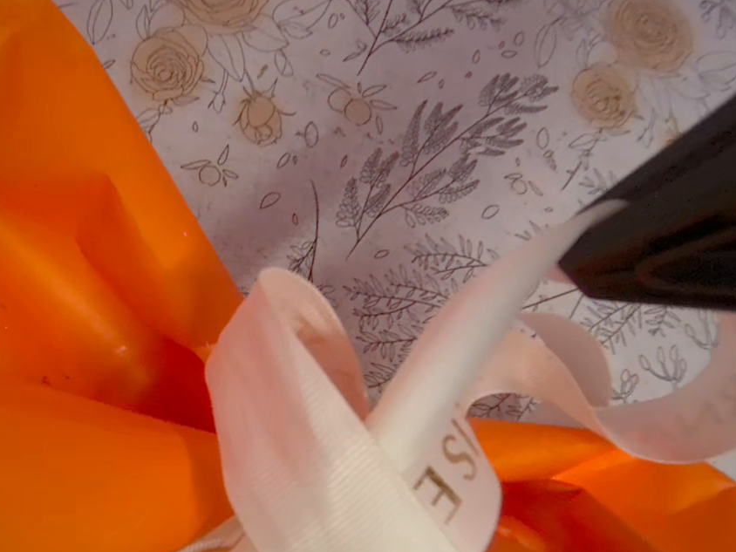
Straight-line distance, the spot at pixel (125, 120) to the spot at pixel (241, 132)? Use metres. A rough figure will do.
0.09
Check if the spot at pixel (201, 83) is closer to camera than the spot at pixel (125, 120). Reply YES or NO.
NO
Tell me the distance between the camera and the spot at pixel (566, 17). Use metres. A rough figure will do.
0.30
